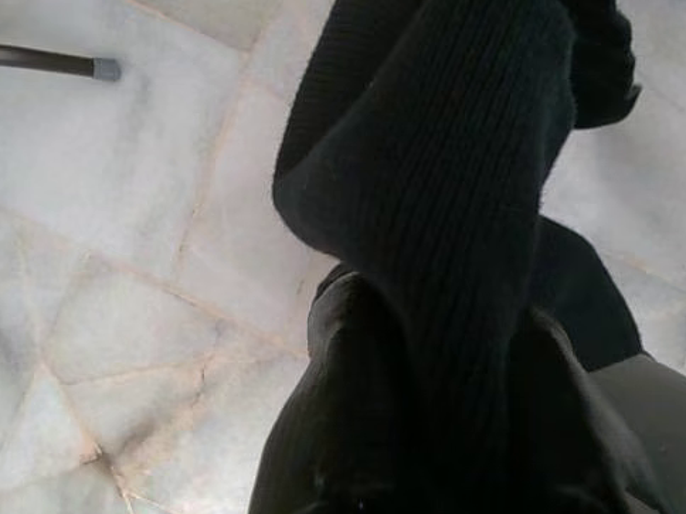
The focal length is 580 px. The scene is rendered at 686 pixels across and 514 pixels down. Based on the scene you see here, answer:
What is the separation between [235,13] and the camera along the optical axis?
662 millimetres

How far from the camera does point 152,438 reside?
0.715 meters

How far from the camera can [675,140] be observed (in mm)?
597

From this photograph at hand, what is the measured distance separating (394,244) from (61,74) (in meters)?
0.747

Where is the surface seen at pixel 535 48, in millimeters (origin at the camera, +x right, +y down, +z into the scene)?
(24, -26, 70)

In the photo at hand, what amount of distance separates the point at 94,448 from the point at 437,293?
0.777 m

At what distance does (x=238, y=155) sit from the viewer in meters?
0.670

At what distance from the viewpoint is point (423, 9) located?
0.073 meters

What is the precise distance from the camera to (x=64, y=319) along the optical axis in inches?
28.48

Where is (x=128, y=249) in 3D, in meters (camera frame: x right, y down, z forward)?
(-0.254, -0.008, 0.698)

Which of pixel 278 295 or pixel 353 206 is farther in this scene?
pixel 278 295

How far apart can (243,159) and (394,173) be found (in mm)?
624

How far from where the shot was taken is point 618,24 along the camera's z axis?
0.123 meters

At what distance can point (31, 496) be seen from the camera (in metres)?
0.744

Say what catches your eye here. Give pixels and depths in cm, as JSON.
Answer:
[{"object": "black garment", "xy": [447, 208], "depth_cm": 6.3}]

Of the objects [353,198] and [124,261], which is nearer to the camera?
[353,198]

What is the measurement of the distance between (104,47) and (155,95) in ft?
0.275

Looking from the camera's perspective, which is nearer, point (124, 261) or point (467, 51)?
point (467, 51)
